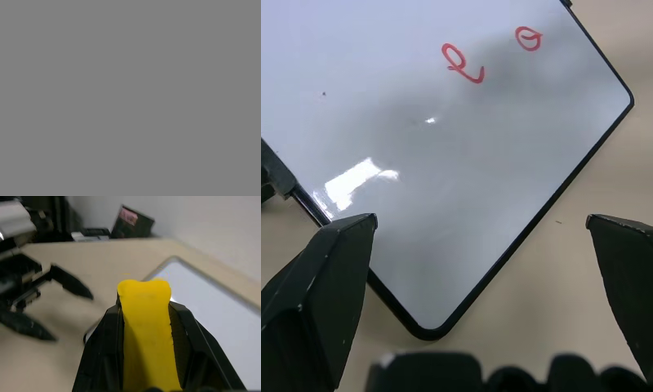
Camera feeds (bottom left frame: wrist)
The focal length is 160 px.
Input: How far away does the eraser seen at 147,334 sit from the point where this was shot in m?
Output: It's 0.084 m away.
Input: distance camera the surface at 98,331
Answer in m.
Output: Close to 0.074 m.
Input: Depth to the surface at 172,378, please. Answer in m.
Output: Close to 0.075 m.
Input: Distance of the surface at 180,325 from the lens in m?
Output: Depth: 0.075 m.
